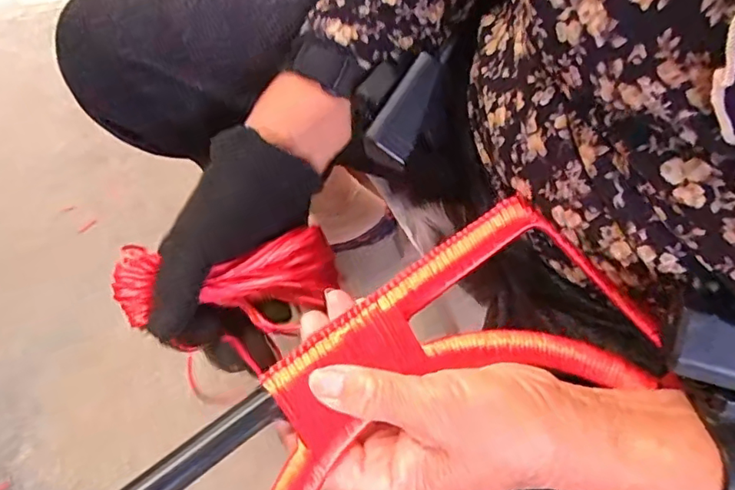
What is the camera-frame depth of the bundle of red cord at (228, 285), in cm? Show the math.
Opposite edges: (114, 300), (337, 276)
True span parallel to the image plane ≈ 13.2 cm
Span in the image = √((337 - 114)² + (300 - 276)²) = 224 px
Focal length ≈ 540 px
Depth = focal length · true span / span in the image = 540 · 13.2 / 224 = 31.8 cm
